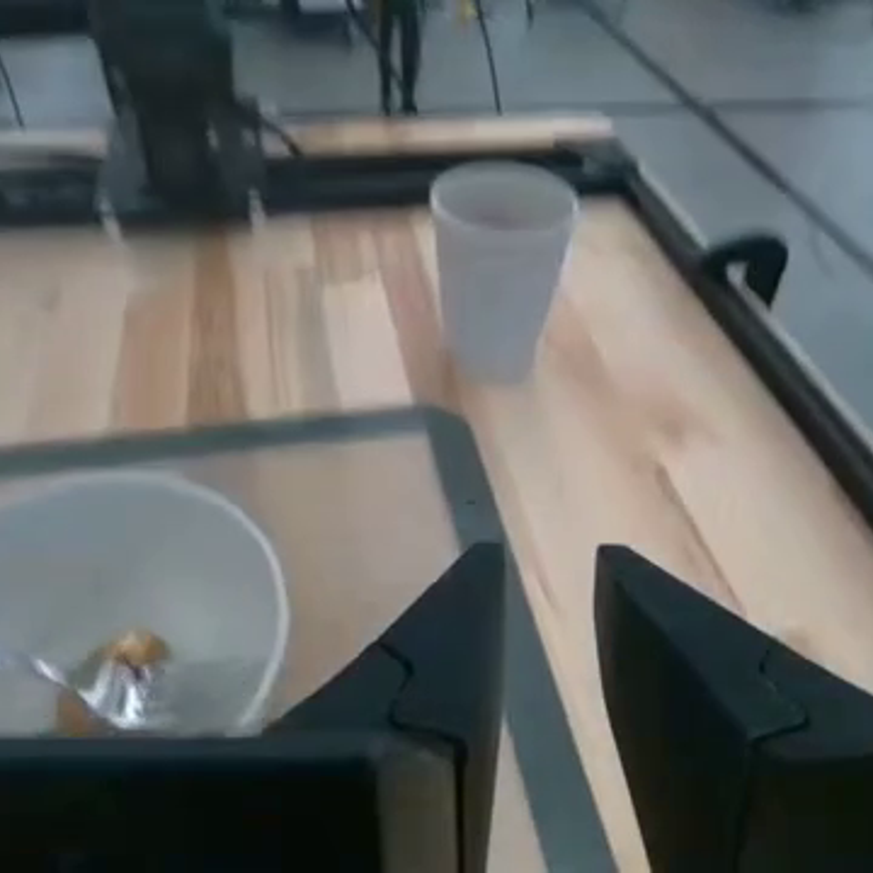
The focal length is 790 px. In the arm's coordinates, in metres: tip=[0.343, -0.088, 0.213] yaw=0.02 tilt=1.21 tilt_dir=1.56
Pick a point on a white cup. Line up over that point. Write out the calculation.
White cup: at (505, 255)
Going straight down, the gripper lands: below the picture
Error right in the picture ≈ 0.013 m
Error up in the picture ≈ 0.316 m
Picture right, in the arm's axes = (cos(yaw), sin(yaw)) = (cos(0.02), sin(0.02)) = (1.000, 0.020)
Picture up, in the arm's axes = (-sin(yaw), cos(yaw)) = (-0.020, 1.000)
Move = error right × picture right + error up × picture up = 0.013 × (1.000, 0.020) + 0.316 × (-0.020, 1.000) = (0.007, 0.316) m
Target = tip + move = (0.343, -0.088) + (0.007, 0.316) = (0.350, 0.228) m
Length of the move = √(0.007² + 0.316²) = 0.316 m
Already lined up (within 0.02 m)? 0.316 ≥ 0.02, so no
